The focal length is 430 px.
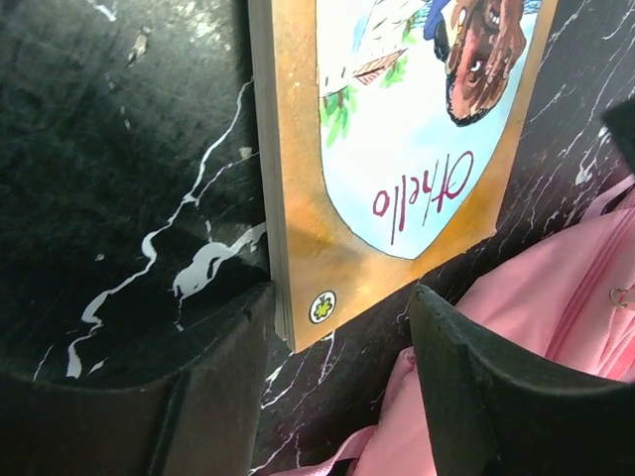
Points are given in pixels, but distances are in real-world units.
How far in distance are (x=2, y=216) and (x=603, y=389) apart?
11.2 cm

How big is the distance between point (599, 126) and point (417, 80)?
18.1 centimetres

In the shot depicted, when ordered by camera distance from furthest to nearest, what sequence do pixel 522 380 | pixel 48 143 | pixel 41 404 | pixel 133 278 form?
pixel 133 278
pixel 48 143
pixel 522 380
pixel 41 404

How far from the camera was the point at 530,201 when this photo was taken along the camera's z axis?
0.241 metres

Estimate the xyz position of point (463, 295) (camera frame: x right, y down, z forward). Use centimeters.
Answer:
(8.6, 3.4, 24.7)

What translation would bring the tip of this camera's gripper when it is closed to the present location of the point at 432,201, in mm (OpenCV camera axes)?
(39, -34, 22)

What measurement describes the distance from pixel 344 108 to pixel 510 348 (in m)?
0.077

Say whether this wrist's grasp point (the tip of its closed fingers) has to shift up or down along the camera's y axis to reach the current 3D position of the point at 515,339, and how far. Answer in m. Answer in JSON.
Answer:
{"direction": "down", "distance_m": 0.032}

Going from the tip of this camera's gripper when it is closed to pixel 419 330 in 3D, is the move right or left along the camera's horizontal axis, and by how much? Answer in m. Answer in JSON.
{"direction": "right", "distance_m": 0.023}

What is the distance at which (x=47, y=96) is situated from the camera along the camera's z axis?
9.0 centimetres

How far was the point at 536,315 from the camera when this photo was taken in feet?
0.701

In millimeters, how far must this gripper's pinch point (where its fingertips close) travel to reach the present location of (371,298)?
32

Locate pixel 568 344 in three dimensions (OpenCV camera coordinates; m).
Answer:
(0.125, 0.053, 0.204)

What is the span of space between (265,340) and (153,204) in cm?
5.3

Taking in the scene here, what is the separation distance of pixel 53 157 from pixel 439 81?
0.113 m

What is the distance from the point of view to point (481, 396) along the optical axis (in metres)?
0.069

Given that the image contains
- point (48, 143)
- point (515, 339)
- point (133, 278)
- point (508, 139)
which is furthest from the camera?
point (515, 339)

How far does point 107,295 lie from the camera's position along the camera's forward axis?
0.388 feet

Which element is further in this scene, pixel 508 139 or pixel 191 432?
pixel 508 139

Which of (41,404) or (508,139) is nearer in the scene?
(41,404)

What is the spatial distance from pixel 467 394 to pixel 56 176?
0.097 m

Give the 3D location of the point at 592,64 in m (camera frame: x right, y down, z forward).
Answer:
(0.141, -0.089, 0.209)

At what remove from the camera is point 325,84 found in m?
0.116

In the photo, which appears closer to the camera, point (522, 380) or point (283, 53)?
point (522, 380)

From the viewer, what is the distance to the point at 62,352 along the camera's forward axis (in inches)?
4.68

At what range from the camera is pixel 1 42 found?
8.2 centimetres

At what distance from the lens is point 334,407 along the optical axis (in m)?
0.222
